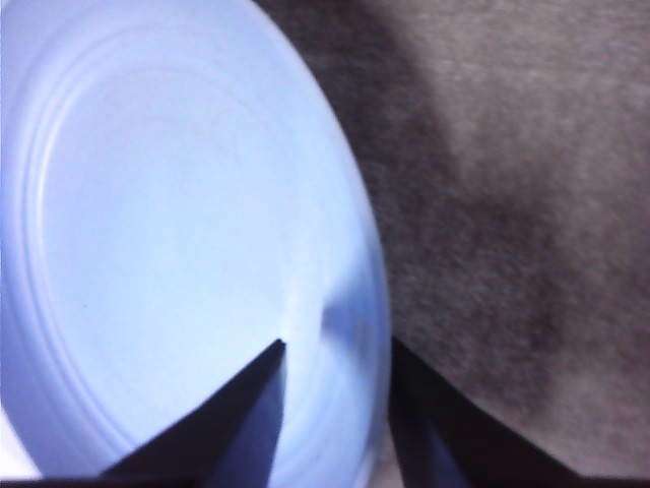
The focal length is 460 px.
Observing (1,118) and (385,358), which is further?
(1,118)

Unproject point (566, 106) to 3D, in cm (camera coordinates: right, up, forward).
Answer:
(5.0, 2.9, 9.9)

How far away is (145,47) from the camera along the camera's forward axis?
0.460ft

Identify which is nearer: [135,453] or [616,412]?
[135,453]

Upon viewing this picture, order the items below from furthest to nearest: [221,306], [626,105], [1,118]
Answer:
[1,118] → [221,306] → [626,105]

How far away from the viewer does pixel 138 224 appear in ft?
0.503

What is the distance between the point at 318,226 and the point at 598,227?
6.7cm

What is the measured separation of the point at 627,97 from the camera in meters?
0.093

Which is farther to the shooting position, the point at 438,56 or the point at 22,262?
the point at 22,262

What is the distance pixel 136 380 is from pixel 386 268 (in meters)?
0.100

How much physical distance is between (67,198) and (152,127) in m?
0.048

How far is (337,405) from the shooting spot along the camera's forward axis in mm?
125

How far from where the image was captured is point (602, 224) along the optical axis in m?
0.098

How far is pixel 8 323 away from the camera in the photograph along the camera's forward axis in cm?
17.9

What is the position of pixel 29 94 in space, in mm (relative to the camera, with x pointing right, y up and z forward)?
(-106, 52, 161)

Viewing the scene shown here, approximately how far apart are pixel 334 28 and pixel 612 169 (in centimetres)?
7.6

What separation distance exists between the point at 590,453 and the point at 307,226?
0.289ft

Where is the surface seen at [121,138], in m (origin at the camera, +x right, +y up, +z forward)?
(-0.069, 0.034, 0.151)

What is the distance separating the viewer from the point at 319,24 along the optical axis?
125 mm

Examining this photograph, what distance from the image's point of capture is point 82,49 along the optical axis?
150 millimetres

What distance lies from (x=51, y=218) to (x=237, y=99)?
9.2 centimetres

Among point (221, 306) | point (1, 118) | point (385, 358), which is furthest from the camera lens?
point (1, 118)

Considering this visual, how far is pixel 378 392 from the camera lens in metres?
0.117
